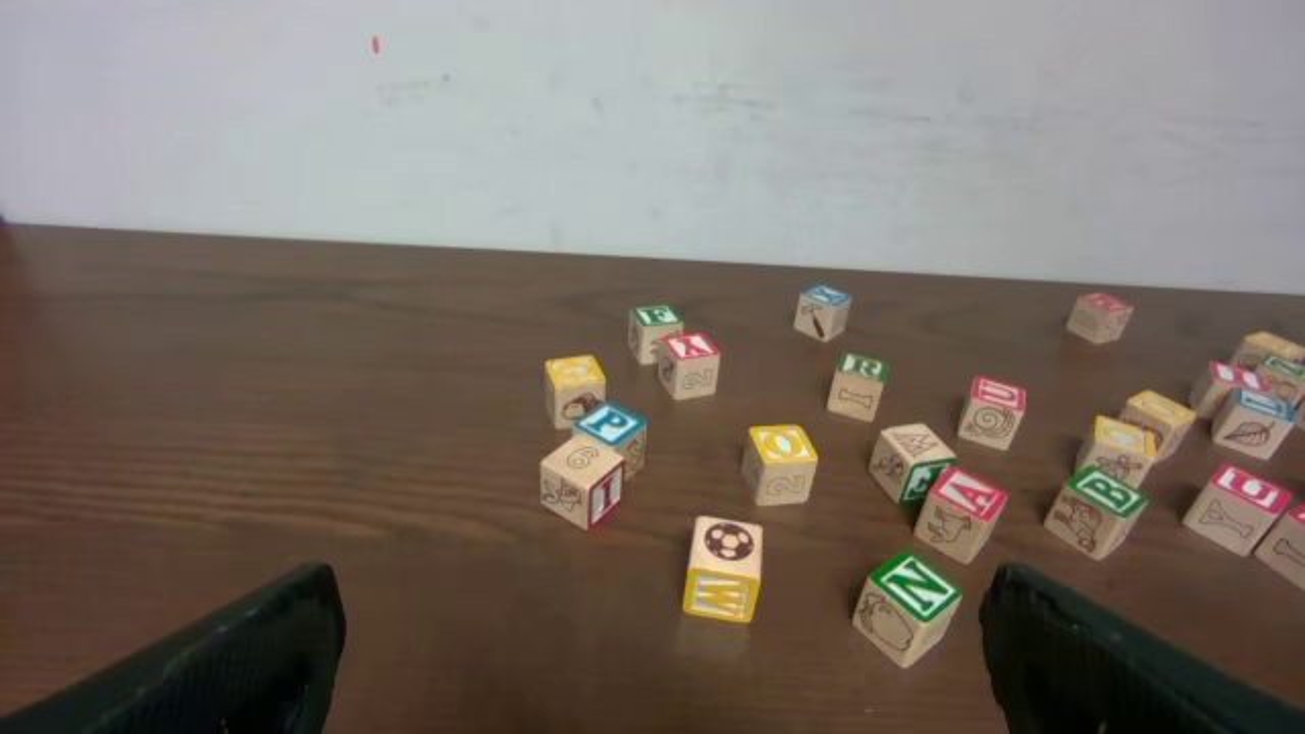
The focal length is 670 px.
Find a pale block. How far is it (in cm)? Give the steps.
Location: (908, 602)
Edges: (877, 645), (933, 569)
Size in the image = sqrt((933 - 877)**2 + (645 - 569)**2) = 94 px
Physical size ~ 3.9 cm
Distance = focal length * physical size / size in the image = 670 * 3.9 / 94 = 27.8 cm
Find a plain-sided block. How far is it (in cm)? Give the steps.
Location: (859, 384)
Edges: (849, 414), (866, 357)
Size in the image = sqrt((866 - 849)**2 + (414 - 357)**2) = 59 px
Physical size ~ 3.7 cm
Distance = focal length * physical size / size in the image = 670 * 3.7 / 59 = 42.0 cm
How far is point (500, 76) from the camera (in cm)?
53.6
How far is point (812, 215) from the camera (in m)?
0.603
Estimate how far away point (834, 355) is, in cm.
48.7
